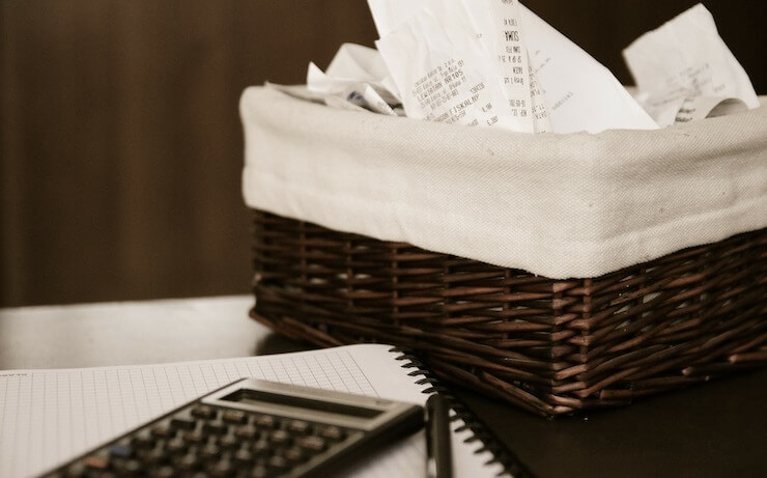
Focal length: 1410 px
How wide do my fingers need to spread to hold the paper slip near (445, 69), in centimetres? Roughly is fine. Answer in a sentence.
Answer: The span of the paper slip near (445, 69) from edge to edge is 5 centimetres.
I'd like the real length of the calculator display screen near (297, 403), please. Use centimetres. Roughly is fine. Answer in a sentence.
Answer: The physical length of the calculator display screen near (297, 403) comes to roughly 6 centimetres.
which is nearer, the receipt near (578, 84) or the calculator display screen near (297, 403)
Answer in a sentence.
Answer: When the receipt near (578, 84) and the calculator display screen near (297, 403) are compared by distance to the camera, the closer is the calculator display screen.
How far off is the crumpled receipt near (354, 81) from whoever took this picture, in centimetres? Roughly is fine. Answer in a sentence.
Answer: Measured from the camera, the crumpled receipt near (354, 81) is 73 centimetres away.
